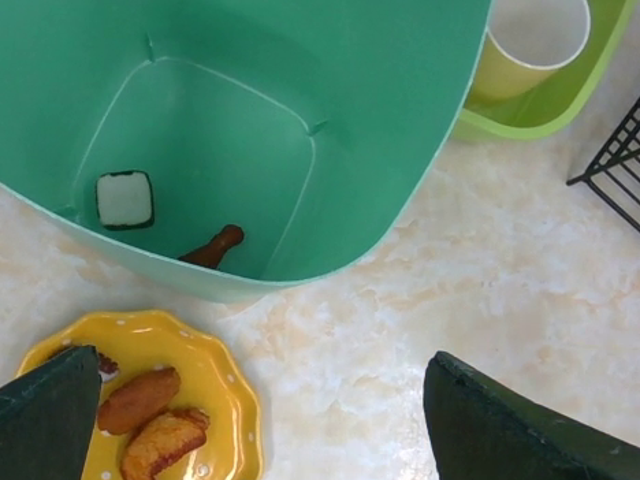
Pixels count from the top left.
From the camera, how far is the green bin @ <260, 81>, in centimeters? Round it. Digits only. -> 48
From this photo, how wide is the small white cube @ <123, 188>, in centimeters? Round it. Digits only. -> 4
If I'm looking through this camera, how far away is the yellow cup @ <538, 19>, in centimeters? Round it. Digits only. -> 42
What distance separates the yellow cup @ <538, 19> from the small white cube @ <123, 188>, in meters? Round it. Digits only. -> 0.32
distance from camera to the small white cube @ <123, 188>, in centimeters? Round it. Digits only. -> 45
